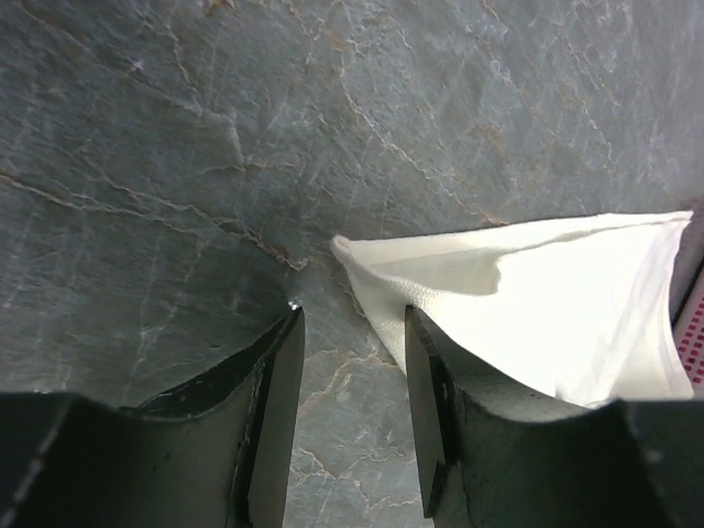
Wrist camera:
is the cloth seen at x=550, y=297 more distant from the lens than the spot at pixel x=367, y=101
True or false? True.
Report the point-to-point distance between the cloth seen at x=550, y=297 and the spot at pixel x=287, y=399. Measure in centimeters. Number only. 22
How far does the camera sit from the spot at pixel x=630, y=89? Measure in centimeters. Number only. 28
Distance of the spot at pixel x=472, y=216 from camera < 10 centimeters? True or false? False.
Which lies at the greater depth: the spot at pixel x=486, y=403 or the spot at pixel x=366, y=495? spot at pixel x=366, y=495
